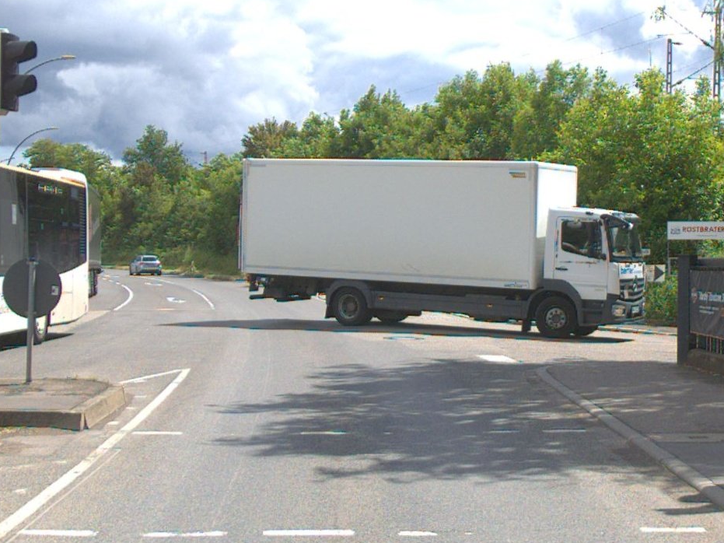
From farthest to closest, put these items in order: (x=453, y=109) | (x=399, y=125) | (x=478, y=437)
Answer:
(x=399, y=125), (x=453, y=109), (x=478, y=437)

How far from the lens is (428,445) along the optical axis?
10074 mm

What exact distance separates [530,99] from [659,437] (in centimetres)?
3230

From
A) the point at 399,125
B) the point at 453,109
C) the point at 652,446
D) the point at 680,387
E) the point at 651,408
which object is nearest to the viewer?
the point at 652,446

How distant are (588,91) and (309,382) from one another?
28494 millimetres

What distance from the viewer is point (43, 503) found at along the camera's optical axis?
7.75 m

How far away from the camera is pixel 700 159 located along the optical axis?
34.2 m

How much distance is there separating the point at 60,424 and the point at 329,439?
2257 mm

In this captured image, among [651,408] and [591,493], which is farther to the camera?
[651,408]

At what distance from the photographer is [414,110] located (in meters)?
56.8

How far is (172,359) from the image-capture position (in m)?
18.7

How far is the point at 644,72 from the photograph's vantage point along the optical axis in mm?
36203

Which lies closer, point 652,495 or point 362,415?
point 652,495

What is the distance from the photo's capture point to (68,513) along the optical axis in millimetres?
7418

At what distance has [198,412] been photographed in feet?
39.7

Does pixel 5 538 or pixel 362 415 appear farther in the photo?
pixel 362 415

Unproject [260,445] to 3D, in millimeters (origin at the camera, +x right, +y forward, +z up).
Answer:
(-815, 10154, -1327)

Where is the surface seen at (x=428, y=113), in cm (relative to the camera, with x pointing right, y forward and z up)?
(270, 5074, 612)

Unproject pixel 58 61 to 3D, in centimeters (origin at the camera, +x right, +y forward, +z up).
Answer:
(-1391, 5832, 918)

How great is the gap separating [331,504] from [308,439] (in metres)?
2.67

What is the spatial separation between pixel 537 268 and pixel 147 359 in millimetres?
9910

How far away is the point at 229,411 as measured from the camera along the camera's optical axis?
40.6 feet

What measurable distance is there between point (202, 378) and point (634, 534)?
9.35 metres
